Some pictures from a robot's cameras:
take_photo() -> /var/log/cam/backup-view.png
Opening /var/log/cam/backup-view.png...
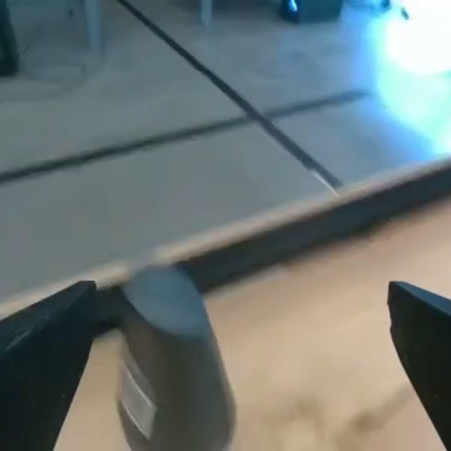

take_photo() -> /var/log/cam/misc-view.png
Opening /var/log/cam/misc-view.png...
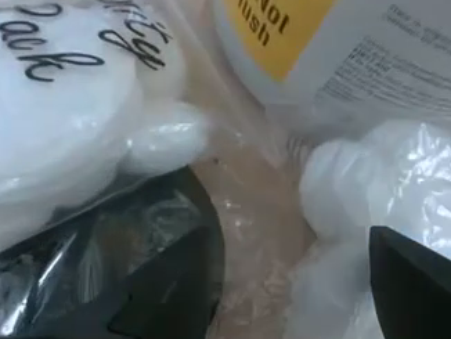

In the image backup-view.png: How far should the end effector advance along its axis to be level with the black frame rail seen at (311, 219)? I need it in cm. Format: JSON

{"answer_cm": 16.5}

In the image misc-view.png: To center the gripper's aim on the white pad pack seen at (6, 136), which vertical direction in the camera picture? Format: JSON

{"answer": "up"}

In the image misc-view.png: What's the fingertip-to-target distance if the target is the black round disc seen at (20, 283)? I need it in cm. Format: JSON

{"answer_cm": 6.5}

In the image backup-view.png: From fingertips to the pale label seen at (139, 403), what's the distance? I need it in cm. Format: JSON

{"answer_cm": 4.3}

